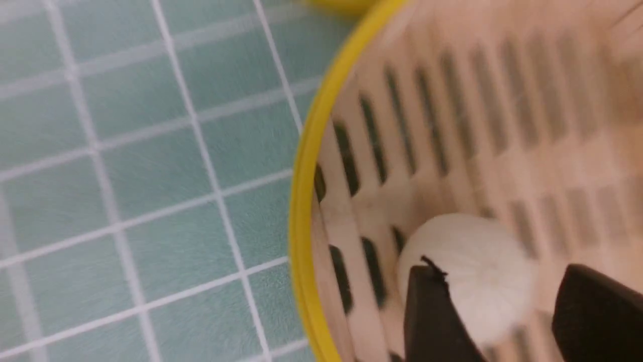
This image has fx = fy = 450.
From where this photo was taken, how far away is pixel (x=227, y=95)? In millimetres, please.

229 millimetres

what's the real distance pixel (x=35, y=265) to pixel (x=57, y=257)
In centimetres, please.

1.0 centimetres

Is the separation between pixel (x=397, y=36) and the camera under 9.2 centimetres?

No

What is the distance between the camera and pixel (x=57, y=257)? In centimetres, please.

21.3 centimetres

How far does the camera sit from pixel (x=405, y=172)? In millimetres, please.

204 millimetres

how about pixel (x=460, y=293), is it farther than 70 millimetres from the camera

Yes

